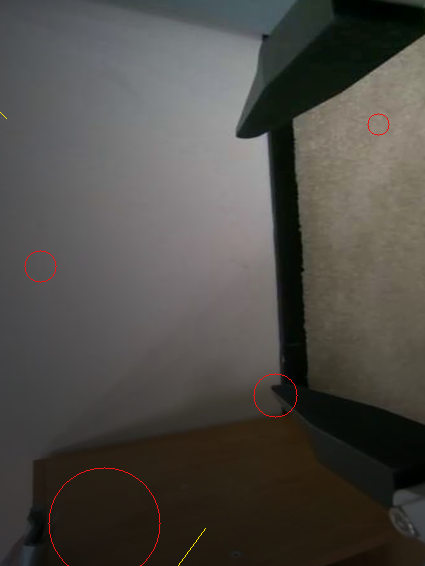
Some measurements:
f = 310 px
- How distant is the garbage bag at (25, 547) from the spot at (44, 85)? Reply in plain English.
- ~0.675 metres
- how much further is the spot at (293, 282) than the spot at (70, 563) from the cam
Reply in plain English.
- 0.390 metres, approximately.
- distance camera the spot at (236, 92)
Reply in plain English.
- About 0.684 metres.
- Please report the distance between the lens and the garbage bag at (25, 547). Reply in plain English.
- Maybe 0.288 metres.
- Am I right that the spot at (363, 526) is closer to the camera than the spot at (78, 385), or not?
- Yes.
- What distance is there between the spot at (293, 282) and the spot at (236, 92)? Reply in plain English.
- Straight line: 0.440 metres.
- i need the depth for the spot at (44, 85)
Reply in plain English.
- I'd say 0.558 metres.
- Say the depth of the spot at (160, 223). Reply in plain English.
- Maybe 0.622 metres.
